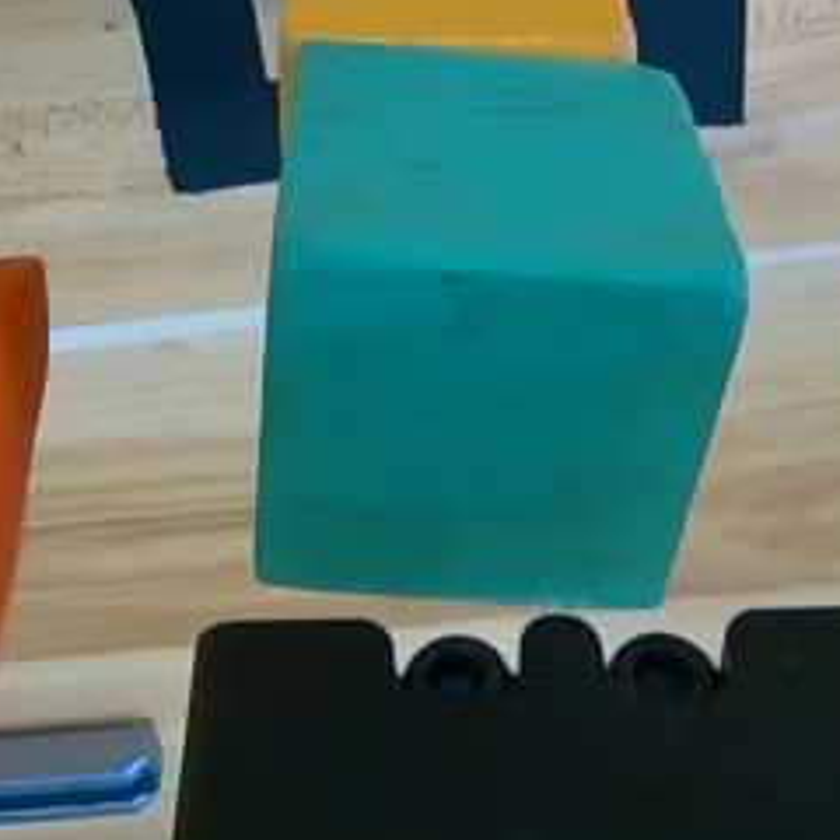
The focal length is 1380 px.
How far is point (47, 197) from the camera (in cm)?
24.9
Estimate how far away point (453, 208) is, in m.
0.119
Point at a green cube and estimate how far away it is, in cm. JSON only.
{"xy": [505, 281], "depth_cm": 11.3}
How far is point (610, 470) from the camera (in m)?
0.123
